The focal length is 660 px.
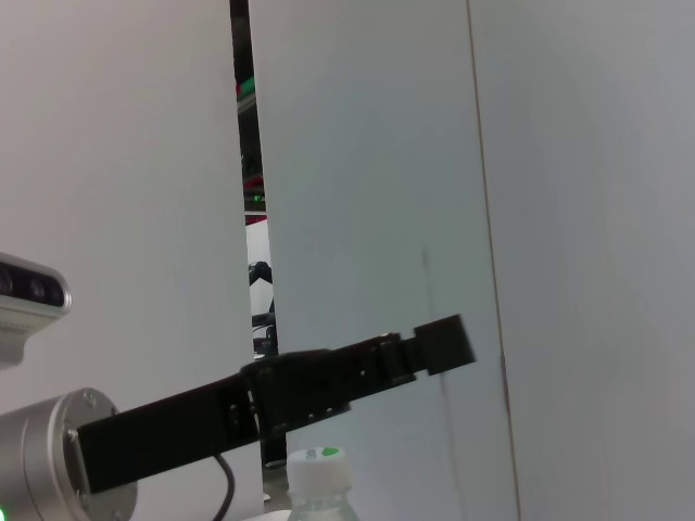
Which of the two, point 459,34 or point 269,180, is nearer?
point 459,34

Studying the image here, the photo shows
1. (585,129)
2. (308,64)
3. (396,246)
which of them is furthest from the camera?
(308,64)

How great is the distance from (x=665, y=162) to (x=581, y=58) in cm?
10.6

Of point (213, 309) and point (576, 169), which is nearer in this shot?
point (576, 169)

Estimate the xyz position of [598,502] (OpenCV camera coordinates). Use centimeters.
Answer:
(18.4, 18.1, 50.1)

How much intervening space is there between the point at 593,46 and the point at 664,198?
12.7 cm

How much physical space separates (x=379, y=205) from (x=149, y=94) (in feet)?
1.150

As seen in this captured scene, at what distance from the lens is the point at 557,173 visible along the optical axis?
51.9 cm

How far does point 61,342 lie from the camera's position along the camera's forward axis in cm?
75.6

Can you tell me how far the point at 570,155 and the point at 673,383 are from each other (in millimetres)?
181

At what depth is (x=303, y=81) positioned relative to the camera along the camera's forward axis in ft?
2.676

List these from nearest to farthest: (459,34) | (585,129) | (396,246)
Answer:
(585,129)
(459,34)
(396,246)

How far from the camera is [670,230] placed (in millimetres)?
447

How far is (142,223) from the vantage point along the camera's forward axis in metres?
0.819

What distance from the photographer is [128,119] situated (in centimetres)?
82.0

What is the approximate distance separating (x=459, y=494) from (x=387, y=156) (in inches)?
13.50

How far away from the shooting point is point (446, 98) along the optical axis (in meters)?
0.615

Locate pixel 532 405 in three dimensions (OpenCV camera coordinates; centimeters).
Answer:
(14.7, 11.9, 54.7)

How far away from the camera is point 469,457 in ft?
2.002

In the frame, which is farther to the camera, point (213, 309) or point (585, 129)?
point (213, 309)

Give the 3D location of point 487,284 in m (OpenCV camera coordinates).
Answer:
(0.117, 0.020, 0.583)

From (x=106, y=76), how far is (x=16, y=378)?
37.0 centimetres

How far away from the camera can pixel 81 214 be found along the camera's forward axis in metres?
0.778
